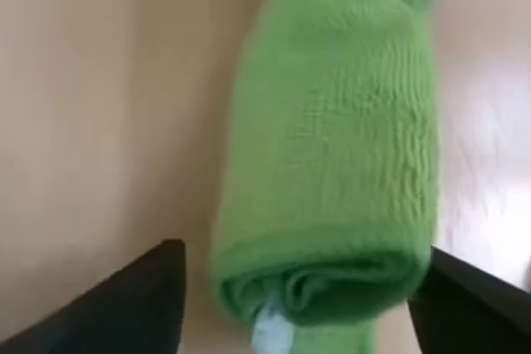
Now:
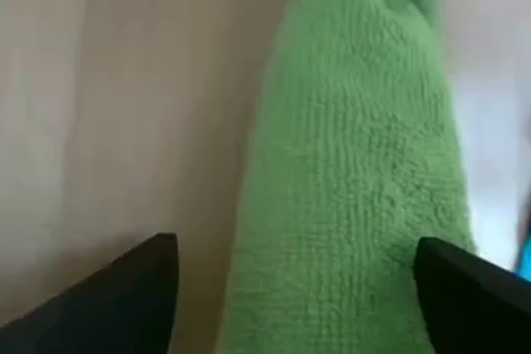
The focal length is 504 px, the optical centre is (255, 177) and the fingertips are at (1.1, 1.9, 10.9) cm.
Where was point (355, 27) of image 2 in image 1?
[329, 27]
